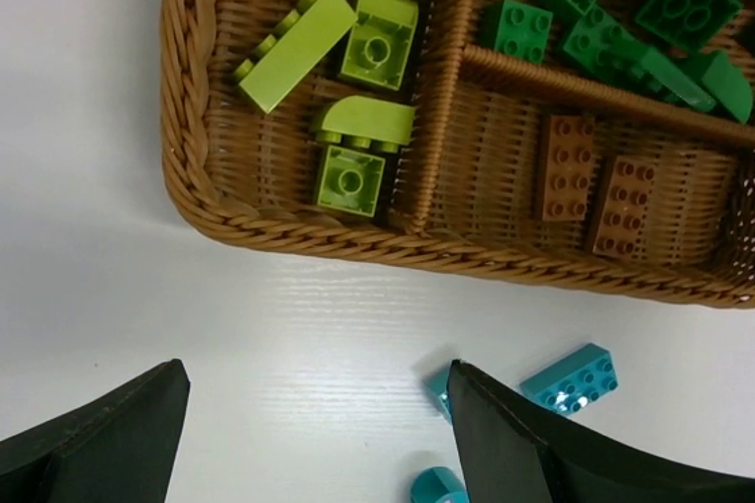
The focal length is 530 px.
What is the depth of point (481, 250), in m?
0.28
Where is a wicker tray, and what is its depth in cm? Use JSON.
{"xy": [240, 165], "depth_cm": 28.7}
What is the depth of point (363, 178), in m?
0.29
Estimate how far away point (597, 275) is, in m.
0.30
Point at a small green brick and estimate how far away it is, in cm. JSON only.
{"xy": [515, 28], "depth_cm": 28.1}
